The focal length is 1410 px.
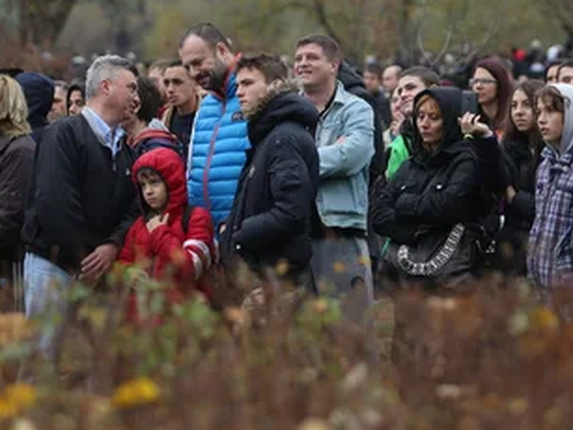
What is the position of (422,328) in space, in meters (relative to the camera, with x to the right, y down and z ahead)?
(0.35, 0.29, 3.61)

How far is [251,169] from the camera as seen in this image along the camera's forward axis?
21.4 ft

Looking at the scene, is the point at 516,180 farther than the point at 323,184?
Yes

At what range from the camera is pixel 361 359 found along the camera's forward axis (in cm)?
342

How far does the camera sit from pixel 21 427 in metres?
2.62

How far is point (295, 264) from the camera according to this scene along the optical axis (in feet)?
21.4

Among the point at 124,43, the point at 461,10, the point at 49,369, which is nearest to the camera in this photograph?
the point at 49,369

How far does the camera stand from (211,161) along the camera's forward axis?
7.10 meters

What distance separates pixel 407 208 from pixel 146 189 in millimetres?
1641

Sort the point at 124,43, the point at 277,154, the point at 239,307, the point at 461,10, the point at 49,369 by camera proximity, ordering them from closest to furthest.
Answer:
the point at 49,369, the point at 239,307, the point at 277,154, the point at 461,10, the point at 124,43

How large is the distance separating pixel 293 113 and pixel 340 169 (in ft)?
2.06

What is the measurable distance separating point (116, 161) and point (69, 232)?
1.63 ft

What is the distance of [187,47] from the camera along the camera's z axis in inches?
299

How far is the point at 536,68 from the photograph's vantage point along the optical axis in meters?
19.9

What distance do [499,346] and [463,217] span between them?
4.23 m

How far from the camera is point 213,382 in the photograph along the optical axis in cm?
301

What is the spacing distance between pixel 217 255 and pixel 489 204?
5.74 ft

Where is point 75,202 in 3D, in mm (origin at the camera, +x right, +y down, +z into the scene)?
(-972, -57, 6558)

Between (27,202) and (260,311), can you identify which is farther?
(27,202)

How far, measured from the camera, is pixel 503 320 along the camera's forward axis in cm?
348

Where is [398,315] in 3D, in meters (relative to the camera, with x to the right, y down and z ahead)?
(0.31, 0.27, 3.85)

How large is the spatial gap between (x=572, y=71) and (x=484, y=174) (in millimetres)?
2201

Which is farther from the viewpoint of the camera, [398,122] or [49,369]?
[398,122]
